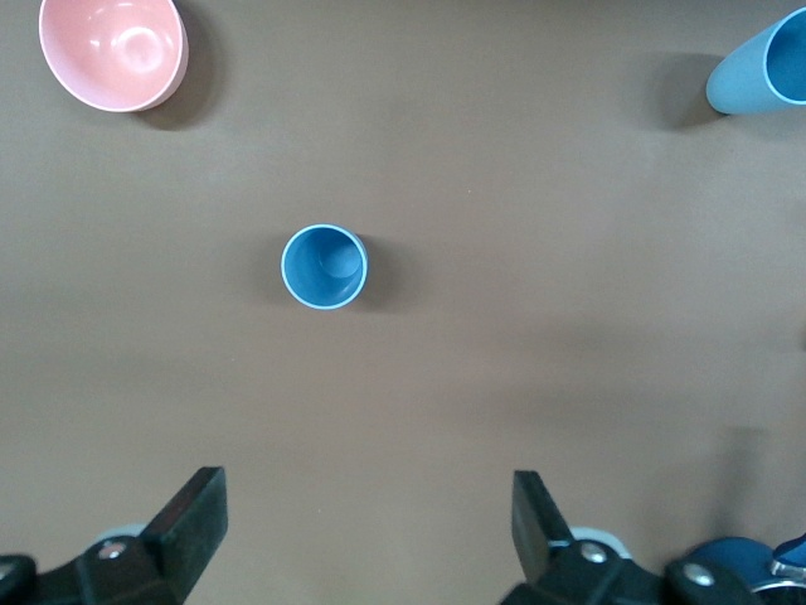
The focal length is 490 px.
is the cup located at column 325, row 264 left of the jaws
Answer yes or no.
Yes.
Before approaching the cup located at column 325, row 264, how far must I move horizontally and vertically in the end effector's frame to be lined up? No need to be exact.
8 cm to the left and 6 cm up.
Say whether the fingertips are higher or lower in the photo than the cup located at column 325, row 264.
Lower.
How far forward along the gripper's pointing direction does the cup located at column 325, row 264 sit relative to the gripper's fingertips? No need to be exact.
Approximately 40 cm.
